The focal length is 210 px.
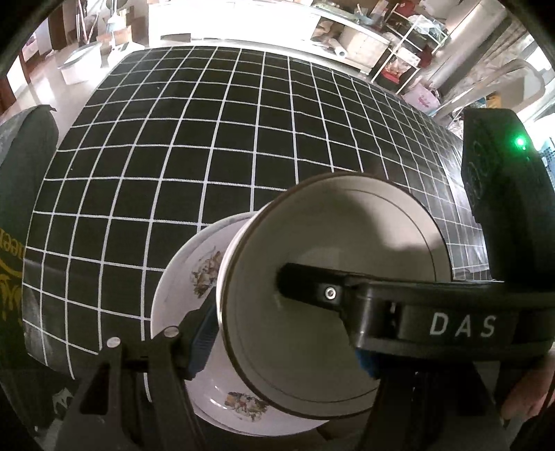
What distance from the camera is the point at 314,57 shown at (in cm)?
118.2

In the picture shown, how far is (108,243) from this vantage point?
14.5cm

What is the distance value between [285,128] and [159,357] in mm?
257

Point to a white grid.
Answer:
[208, 139]

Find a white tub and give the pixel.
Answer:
(75, 66)

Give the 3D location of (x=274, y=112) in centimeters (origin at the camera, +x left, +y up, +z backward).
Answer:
(0.8, 15.6, -24.6)

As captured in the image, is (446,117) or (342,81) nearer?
(342,81)

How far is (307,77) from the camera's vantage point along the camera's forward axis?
0.30 meters

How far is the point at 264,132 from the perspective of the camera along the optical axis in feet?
0.75

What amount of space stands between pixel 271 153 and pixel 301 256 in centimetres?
13.6

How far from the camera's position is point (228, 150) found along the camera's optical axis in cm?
20.8

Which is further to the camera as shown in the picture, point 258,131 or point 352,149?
point 352,149

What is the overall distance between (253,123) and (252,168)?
6.9cm

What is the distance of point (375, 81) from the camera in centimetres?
131.1

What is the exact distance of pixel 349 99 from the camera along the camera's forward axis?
12.39 inches

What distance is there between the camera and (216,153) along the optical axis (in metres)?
0.20

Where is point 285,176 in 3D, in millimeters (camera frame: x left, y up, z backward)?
(-5, 58, -216)

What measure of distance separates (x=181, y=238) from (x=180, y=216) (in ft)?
0.07

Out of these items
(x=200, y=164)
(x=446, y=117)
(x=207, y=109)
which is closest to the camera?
(x=200, y=164)
